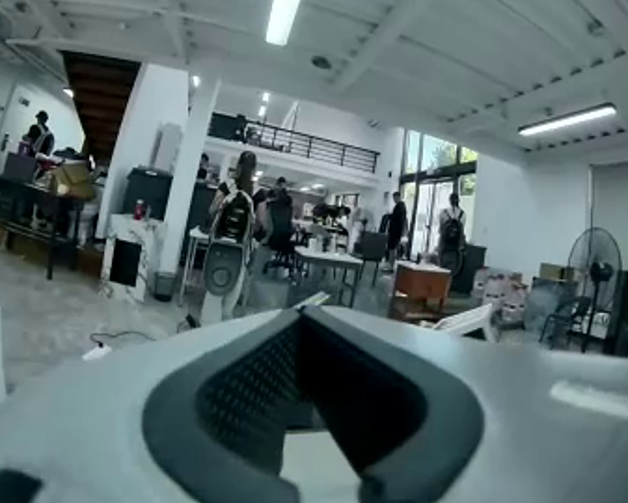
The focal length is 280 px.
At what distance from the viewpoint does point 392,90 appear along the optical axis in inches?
120.65

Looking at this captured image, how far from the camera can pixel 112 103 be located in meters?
3.233

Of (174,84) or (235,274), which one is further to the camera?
(174,84)

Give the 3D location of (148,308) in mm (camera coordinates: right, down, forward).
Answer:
(-1508, 591, 2414)

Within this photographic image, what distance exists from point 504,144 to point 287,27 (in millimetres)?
3980

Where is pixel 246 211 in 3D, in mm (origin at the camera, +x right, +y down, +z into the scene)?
(-548, -316, 2244)

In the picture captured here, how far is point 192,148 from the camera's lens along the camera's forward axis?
2.794 metres

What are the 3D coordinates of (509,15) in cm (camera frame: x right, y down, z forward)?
(157.1, -166.0, 142.6)

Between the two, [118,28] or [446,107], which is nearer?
[118,28]

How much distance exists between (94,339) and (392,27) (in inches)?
126.18

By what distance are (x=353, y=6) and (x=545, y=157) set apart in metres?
4.019

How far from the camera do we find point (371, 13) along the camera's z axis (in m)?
1.761

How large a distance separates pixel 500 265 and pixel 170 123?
6.025 meters

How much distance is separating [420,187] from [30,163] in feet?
19.486

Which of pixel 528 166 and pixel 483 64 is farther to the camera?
pixel 528 166

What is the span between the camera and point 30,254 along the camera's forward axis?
2.377 metres

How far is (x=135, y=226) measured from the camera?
232.8 cm

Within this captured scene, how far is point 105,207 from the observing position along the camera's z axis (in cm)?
273.4

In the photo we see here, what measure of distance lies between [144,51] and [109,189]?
1.723 metres

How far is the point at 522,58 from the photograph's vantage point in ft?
6.208

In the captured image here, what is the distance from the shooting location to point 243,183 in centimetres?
239.0
